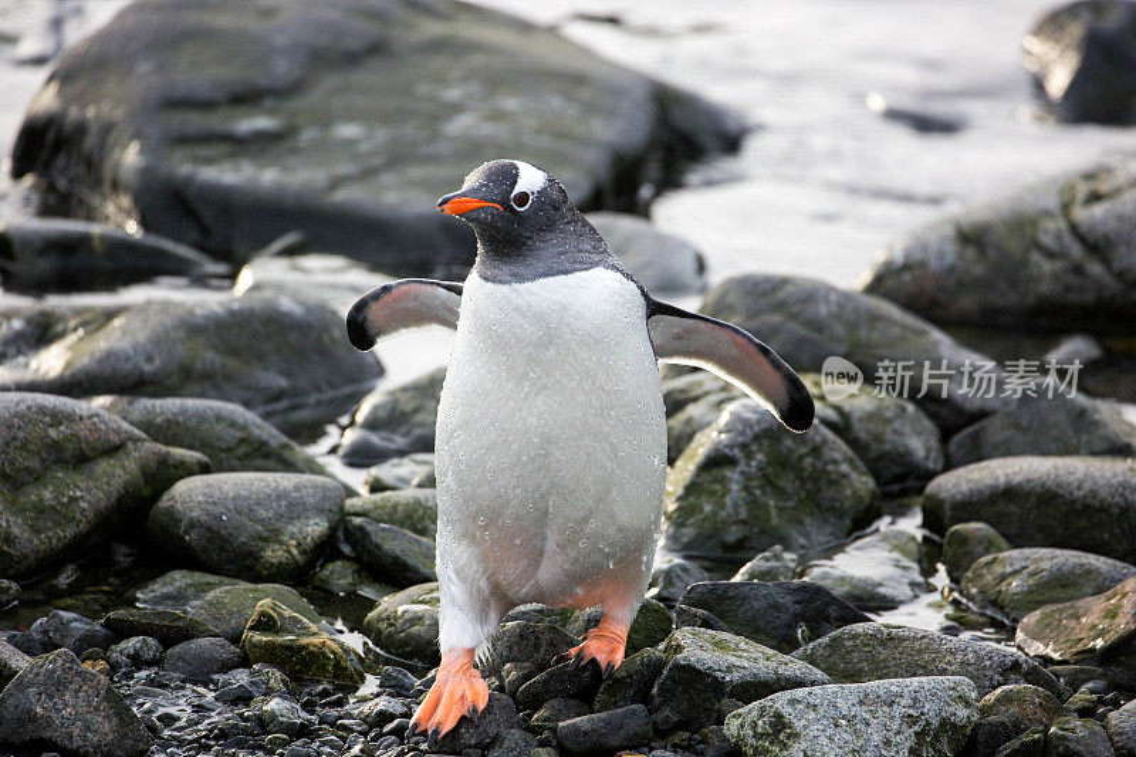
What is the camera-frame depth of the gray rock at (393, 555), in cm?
1060.2
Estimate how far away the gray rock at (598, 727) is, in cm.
765.2
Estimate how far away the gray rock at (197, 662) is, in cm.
852.3
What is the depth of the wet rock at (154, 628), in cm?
876.6
